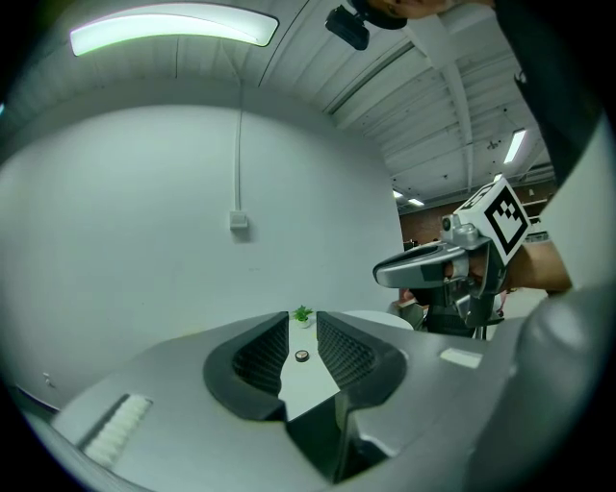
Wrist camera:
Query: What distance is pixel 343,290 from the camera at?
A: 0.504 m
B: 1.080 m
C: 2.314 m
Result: B
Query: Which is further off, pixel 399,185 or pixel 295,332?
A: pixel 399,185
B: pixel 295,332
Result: A
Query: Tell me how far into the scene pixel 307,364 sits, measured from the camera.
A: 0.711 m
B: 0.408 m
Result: B
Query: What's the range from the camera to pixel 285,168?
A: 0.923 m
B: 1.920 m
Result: A
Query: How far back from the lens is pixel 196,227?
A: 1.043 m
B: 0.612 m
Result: B
